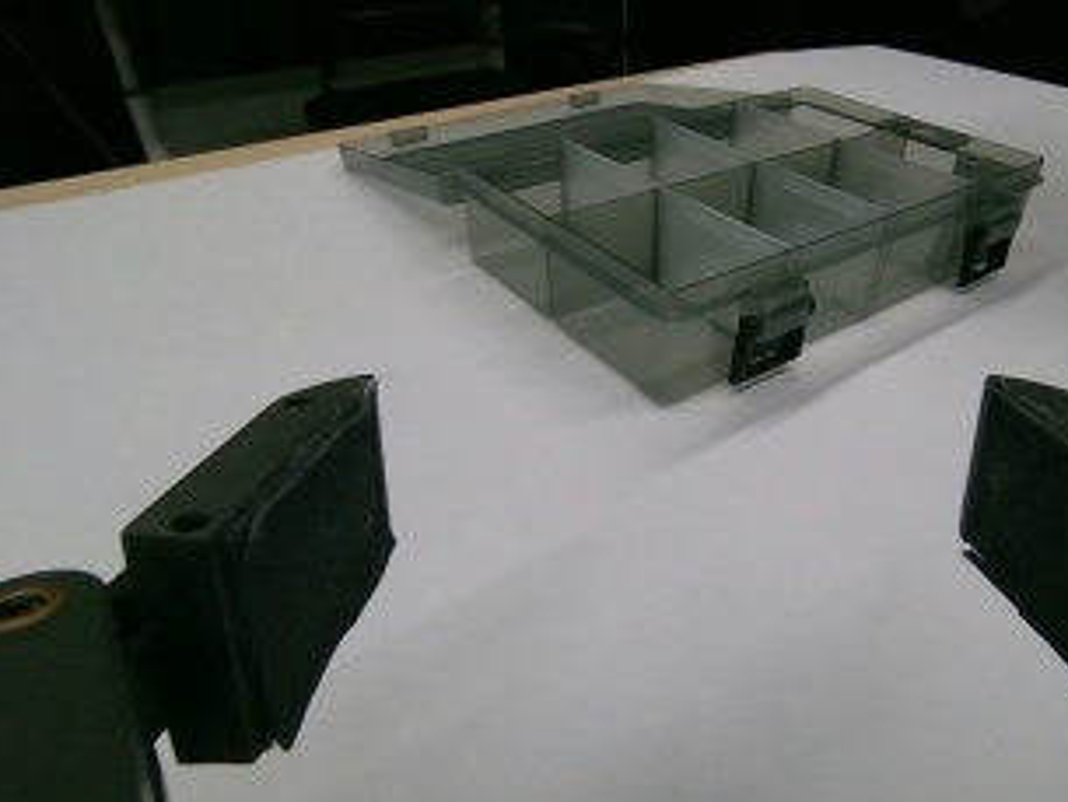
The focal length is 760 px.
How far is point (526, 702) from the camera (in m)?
0.156
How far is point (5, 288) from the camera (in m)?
0.290
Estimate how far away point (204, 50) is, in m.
1.516
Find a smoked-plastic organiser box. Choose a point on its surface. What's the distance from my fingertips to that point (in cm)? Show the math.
Where the fingertips would meet: pixel (664, 387), depth ≈ 10.8 cm
Smoked-plastic organiser box: pixel (705, 222), depth ≈ 25.5 cm
Forward = object depth - fingertip depth = 25.5 - 10.8 = 14.7 cm
Right of the fingertips ≈ 2.0 cm
Down from the fingertips ≈ -6.2 cm
Distance = √(forward² + right² + down²) = √(14.7² + 2.0² + (-6.2)²) = 16.1 cm
